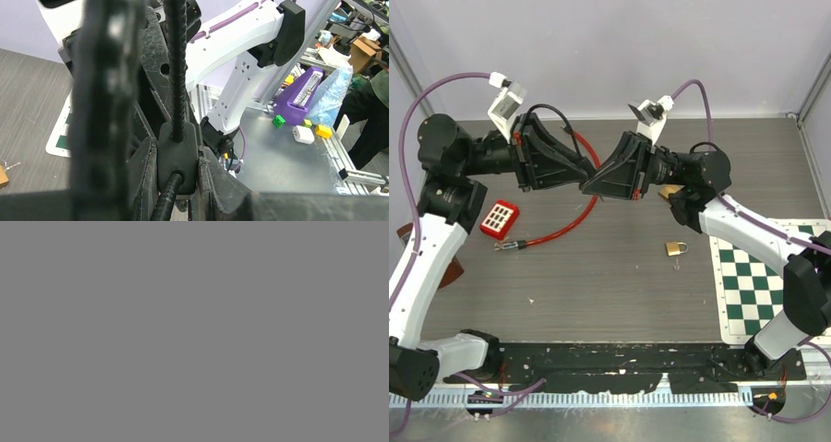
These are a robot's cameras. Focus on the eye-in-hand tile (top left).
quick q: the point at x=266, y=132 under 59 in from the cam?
yes
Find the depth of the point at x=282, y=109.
The point at x=282, y=109 has a depth from the camera of 96.5 cm.
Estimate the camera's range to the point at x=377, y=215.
The depth of the point at x=377, y=215 is 3.4 cm.
